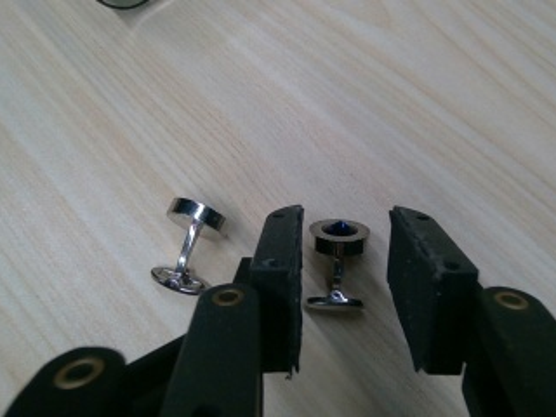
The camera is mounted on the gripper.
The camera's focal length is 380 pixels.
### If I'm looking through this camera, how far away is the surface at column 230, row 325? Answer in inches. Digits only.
2.4

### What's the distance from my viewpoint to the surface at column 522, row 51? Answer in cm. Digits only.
13.8

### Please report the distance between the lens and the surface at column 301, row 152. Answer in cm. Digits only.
13.1

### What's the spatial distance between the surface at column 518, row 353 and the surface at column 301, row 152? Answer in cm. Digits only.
9.2

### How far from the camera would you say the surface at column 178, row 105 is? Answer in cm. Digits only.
13.9

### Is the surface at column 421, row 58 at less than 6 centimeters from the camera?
no

